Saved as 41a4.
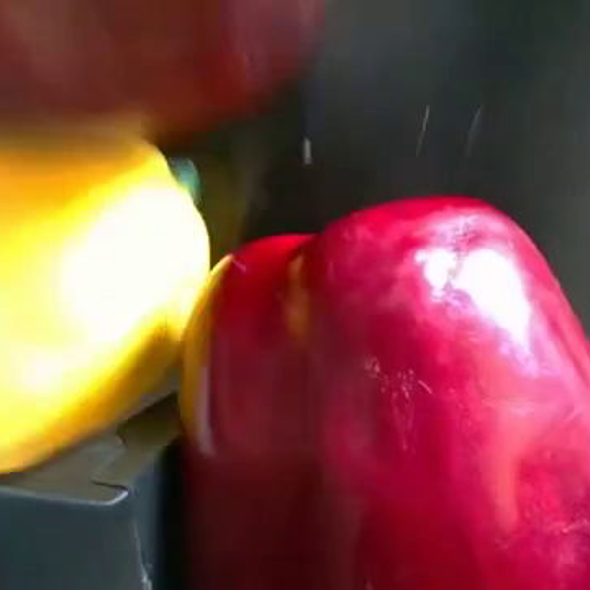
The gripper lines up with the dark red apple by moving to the left.
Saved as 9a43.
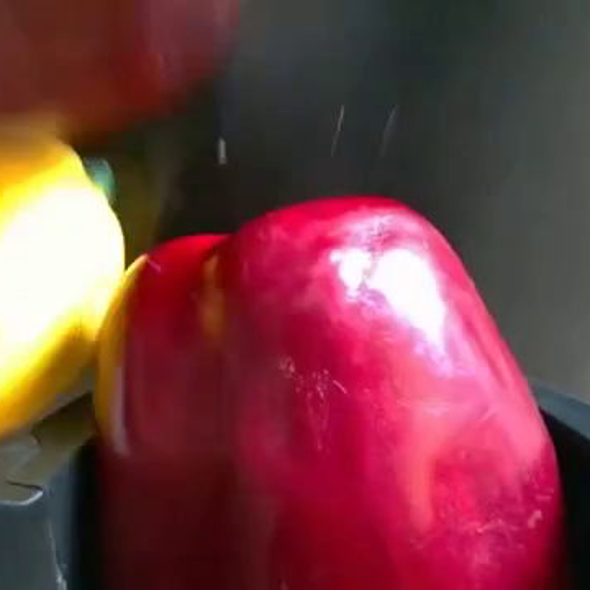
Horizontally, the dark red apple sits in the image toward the left.
